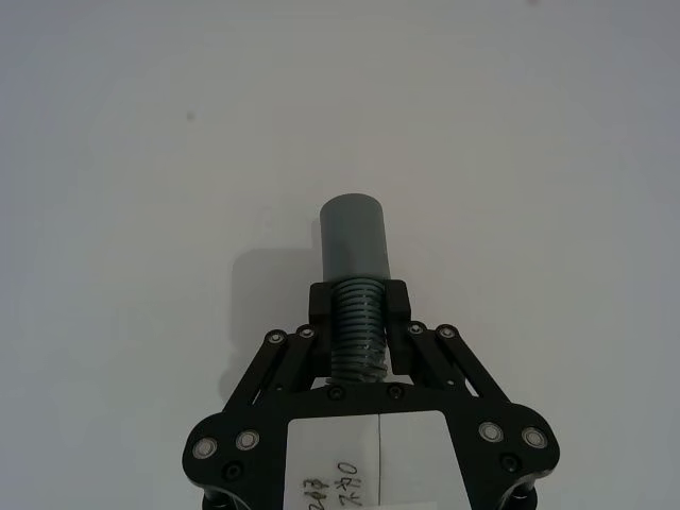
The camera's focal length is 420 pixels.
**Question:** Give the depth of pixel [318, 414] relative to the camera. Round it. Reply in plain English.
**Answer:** It's about 11 cm away.

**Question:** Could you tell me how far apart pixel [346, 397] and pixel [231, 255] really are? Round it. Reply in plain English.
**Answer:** About 12 cm apart.

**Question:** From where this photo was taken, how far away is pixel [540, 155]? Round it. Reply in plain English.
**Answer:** About 24 cm from the camera.

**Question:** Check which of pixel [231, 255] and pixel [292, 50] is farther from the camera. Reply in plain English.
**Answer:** Pixel [292, 50] is farther.

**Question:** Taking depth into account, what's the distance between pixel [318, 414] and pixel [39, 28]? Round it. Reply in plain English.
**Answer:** Estimated: 34 cm.

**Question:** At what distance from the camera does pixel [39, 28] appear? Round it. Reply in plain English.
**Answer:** It's 29 cm away.

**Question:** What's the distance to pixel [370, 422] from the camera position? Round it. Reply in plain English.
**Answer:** Depth: 11 cm.

